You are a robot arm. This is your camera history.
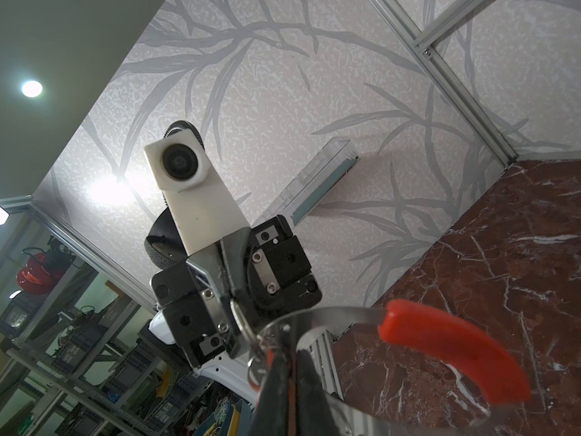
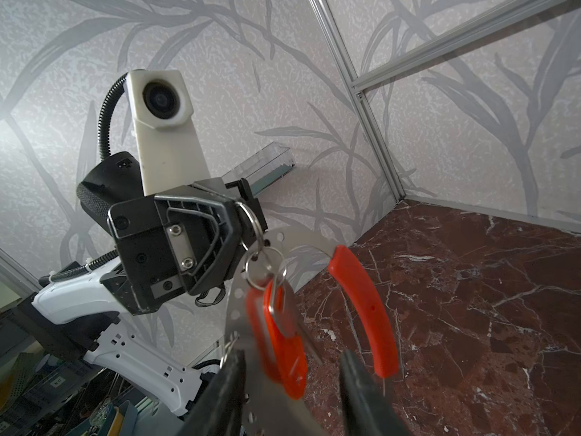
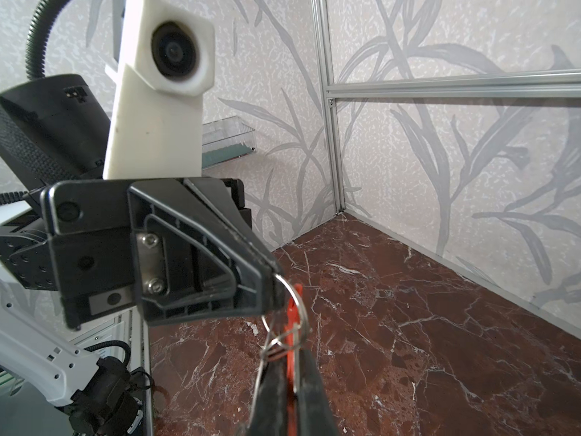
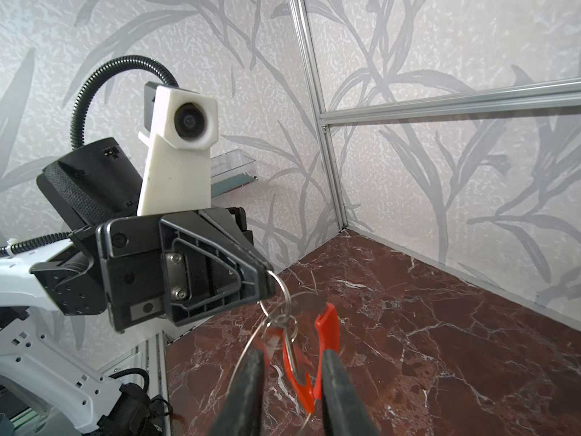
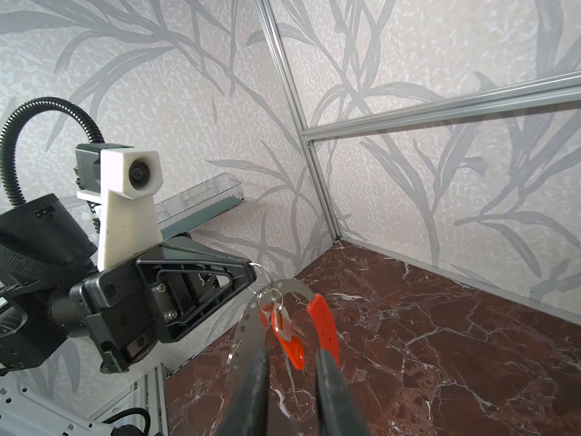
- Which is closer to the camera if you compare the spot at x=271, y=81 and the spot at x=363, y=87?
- The spot at x=363, y=87.
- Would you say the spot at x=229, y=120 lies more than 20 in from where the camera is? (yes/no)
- Yes.
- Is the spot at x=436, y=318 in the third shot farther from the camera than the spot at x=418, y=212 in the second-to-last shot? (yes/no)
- No.
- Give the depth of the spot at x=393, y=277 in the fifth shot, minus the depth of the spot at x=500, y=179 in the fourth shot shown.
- 7.8 in.
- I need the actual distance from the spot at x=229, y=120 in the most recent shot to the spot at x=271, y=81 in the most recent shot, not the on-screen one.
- 7.3 in.
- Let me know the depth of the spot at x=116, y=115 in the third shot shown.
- 4.5 in.
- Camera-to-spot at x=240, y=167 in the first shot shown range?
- 28.1 in.
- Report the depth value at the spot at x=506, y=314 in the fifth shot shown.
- 19.3 in.
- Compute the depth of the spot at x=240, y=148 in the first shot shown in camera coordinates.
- 27.7 in.
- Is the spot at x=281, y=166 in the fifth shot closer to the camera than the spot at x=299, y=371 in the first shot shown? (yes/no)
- No.
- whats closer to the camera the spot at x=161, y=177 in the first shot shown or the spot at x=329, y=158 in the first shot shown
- The spot at x=161, y=177 in the first shot shown.
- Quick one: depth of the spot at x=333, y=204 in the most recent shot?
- 37.3 in.
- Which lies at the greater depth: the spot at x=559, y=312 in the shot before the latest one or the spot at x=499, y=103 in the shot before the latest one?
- The spot at x=559, y=312 in the shot before the latest one.
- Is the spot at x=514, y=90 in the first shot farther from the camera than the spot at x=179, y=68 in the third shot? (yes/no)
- Yes.
